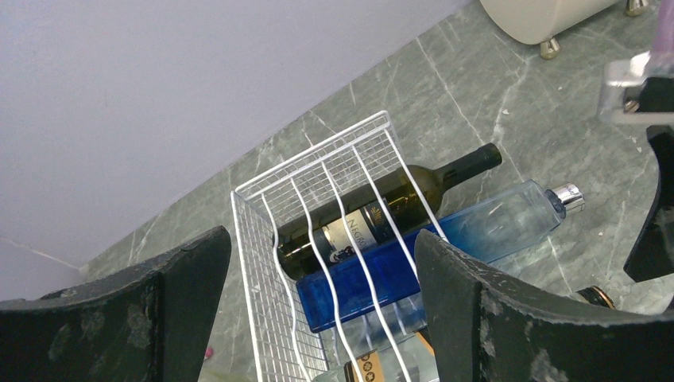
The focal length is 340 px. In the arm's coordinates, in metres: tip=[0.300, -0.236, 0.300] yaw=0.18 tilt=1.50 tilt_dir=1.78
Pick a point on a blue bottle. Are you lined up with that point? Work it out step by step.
Blue bottle: at (511, 220)
Going straight down, the gripper lands at: (427, 351)
Gap right in the picture: about 0.108 m
Gap up in the picture: about 0.102 m
Picture right, in the arm's axes = (cos(yaw), sin(yaw)) = (cos(0.18), sin(0.18)) = (0.984, 0.179)
Picture up, in the arm's axes = (-sin(yaw), cos(yaw)) = (-0.179, 0.984)
Move = gap right * picture right + gap up * picture up = 0.108 * (0.984, 0.179) + 0.102 * (-0.179, 0.984) = (0.088, 0.120) m
New position = tip + move = (0.300, -0.236) + (0.088, 0.120) = (0.388, -0.116) m
Distance to move = sqrt(0.088^2 + 0.120^2) = 0.149 m
Lined up (within 0.02 m)? 0.149 >= 0.02, so no
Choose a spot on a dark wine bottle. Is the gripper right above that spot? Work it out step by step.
Dark wine bottle: at (366, 218)
Going straight down, the gripper lands at: (427, 351)
Gap right in the picture: about -0.040 m
Gap up in the picture: about 0.131 m
Picture right, in the arm's axes = (cos(yaw), sin(yaw)) = (cos(0.18), sin(0.18)) = (0.984, 0.179)
Picture up, in the arm's axes = (-sin(yaw), cos(yaw)) = (-0.179, 0.984)
Move = gap right * picture right + gap up * picture up = -0.040 * (0.984, 0.179) + 0.131 * (-0.179, 0.984) = (-0.063, 0.122) m
New position = tip + move = (0.300, -0.236) + (-0.063, 0.122) = (0.237, -0.114) m
Distance to move = sqrt((-0.063)^2 + 0.122^2) = 0.137 m
Lined up (within 0.02 m)? 0.137 >= 0.02, so no
